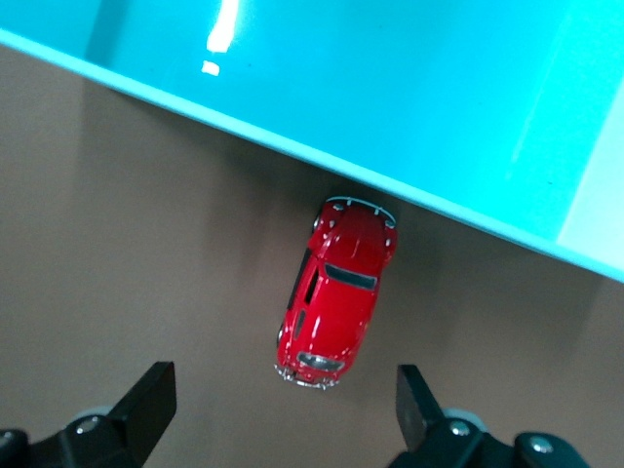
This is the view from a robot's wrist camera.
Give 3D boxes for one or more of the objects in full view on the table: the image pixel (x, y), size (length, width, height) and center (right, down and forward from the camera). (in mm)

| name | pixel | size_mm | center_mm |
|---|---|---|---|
| red toy car | [332, 299] | [114, 46, 30] | [12, 35, 219] |

